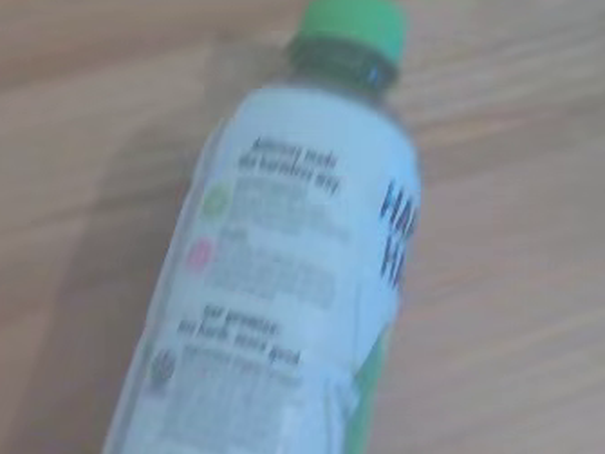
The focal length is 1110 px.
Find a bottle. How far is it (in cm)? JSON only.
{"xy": [237, 438], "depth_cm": 23.6}
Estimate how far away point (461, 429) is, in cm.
30.7
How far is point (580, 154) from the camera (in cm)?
33.9
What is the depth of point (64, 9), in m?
0.339
